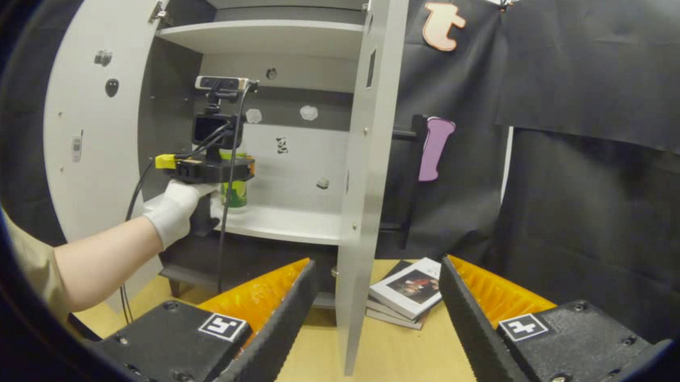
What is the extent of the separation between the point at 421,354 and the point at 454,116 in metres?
0.953

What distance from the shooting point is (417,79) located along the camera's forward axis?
0.887 metres

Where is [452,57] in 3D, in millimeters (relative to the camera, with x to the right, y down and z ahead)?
(447, -613, 846)

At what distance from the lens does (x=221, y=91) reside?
350 millimetres

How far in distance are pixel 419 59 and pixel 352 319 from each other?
1004mm

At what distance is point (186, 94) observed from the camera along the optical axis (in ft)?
1.942

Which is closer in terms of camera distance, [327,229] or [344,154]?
[327,229]

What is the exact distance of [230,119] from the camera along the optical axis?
0.340m

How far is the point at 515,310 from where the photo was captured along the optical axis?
0.078m

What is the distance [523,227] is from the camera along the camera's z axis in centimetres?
79.0

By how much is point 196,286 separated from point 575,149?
3.938 ft

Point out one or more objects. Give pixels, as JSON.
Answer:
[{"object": "bottle", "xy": [234, 193]}]

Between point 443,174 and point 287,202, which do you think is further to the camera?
point 443,174

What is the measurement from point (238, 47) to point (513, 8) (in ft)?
3.807

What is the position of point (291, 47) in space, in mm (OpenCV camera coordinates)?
(-133, -394, 542)

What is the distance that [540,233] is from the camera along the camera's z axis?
0.706 meters

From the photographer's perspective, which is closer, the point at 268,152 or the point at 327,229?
the point at 327,229

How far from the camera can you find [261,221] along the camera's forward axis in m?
0.568
